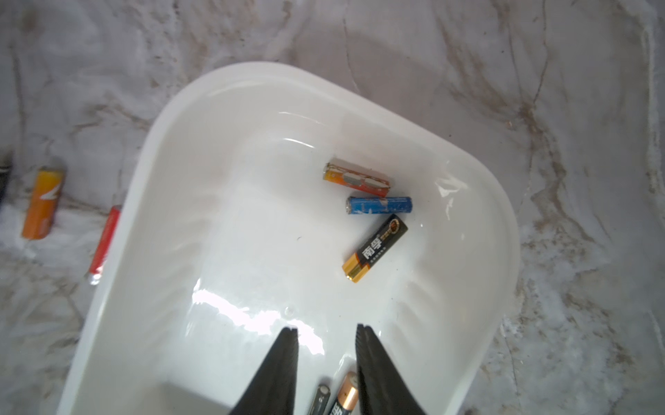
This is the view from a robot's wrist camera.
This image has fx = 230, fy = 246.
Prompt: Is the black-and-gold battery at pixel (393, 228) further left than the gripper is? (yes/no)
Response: no

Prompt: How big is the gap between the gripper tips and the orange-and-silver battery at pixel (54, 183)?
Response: 18.7 cm

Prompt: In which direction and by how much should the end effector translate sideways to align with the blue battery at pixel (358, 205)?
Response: right: 1.9 cm

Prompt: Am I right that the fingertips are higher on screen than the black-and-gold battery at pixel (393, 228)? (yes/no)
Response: no

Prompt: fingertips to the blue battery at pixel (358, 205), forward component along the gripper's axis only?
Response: 7.3 cm

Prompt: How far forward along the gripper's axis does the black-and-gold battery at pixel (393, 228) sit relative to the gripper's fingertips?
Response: 6.9 cm

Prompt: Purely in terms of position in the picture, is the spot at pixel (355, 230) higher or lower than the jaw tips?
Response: higher

